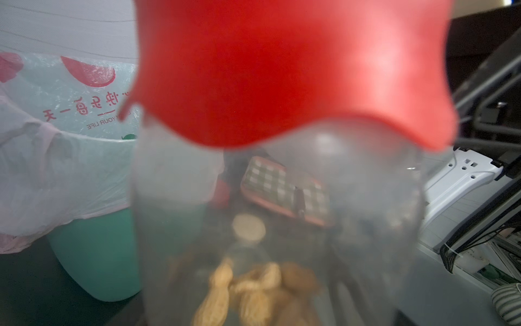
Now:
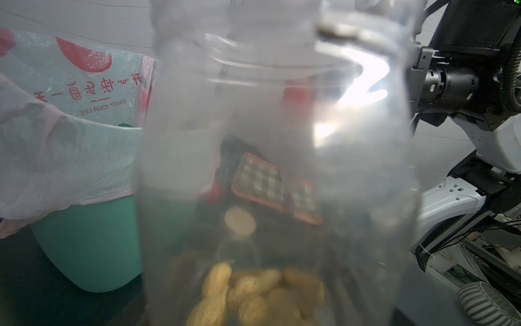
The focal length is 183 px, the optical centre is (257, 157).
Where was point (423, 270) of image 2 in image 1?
[450, 271]
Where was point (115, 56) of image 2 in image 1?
[118, 69]
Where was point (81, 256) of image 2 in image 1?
[91, 267]
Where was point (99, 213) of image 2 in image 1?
[103, 226]
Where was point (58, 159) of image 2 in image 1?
[57, 175]
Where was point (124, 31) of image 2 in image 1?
[130, 44]
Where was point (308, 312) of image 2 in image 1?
on the gripper
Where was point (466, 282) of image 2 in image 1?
[501, 283]
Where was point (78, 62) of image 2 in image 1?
[83, 79]
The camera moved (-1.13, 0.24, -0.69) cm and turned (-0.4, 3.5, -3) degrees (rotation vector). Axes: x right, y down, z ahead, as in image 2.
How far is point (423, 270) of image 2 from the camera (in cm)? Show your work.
Match in image 1: (450, 271)
Lens distortion: small, but non-square pixels can throw off triangulation
Depth ≈ 57.8 cm
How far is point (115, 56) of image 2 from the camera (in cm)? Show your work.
Match in image 1: (118, 69)
Lens distortion: small, but non-square pixels can throw off triangulation
Depth ≈ 28.1 cm
